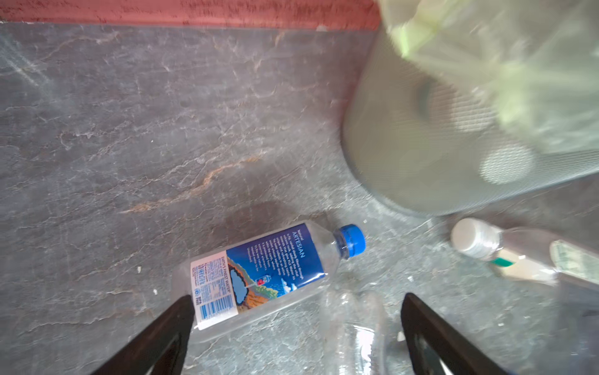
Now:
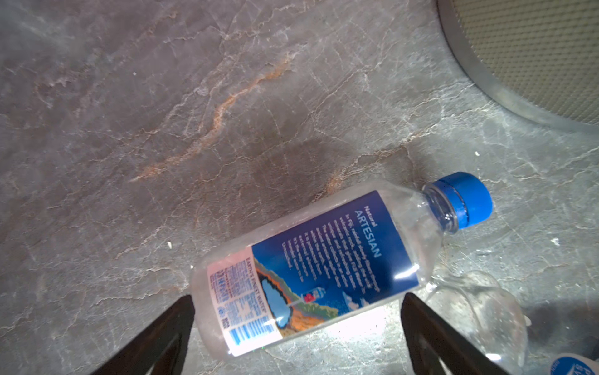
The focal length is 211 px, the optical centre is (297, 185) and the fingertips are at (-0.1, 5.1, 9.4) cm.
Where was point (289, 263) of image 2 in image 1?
[250, 259]
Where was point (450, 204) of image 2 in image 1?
[345, 241]
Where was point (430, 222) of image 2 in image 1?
[334, 247]
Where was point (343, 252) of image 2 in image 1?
[284, 253]
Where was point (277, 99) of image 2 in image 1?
[251, 174]
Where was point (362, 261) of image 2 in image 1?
[294, 259]
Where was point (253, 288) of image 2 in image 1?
[223, 275]
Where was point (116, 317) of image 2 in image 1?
[48, 346]
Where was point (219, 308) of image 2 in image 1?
[196, 289]
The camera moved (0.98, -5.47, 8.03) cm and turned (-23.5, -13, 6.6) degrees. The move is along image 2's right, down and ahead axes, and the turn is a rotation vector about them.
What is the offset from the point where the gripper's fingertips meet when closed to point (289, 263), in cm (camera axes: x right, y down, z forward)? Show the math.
Match in image 1: (250, 259)
Lens distortion: small
Corrected for the turn = (250, 259) rotated by (23.5, 13, -6.6) degrees = (304, 171)
Parallax in y = 171 - 263 = -92 px
Pixels from centre = 171 - 185 = -14 px
Depth = (focal length · move down - pixels from centre · move ahead) / parallax = (211 · (-5.47) - (-14) · 8.03) / (-92) = (-1154.17 - (-112.42)) / (-92) = -1041.75 / (-92) = 11.3 cm
Right of the camera ≈ -0.4 cm
Down from the camera ≈ 3.9 cm
Offset = (right, down, depth) - fingertips = (-0.4, 3.9, 11.3) - (-0.1, 5.1, 9.4) = (-0.3, -1.2, 1.9) cm
Between the fingers? no
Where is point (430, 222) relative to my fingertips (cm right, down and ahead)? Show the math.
Match in image 1: (334, 247)
Lens distortion: small
Corrected for the turn = (334, 247) rotated by (23.5, 13, -6.6) degrees = (387, 152)
Parallax in y = 152 - 222 = -70 px
Pixels from centre = 152 - 185 = -33 px
Depth = (focal length · move down - pixels from centre · move ahead) / parallax = (211 · (-5.47) - (-33) · 8.03) / (-70) = (-1154.17 - (-264.99)) / (-70) = -889.18 / (-70) = 12.7 cm
Right of the camera ≈ 8.1 cm
Down from the camera ≈ 2.0 cm
Offset = (right, down, depth) - fingertips = (8.1, 2.0, 12.7) - (-0.1, 5.1, 9.4) = (8.2, -3.1, 3.3) cm
Between the fingers? no
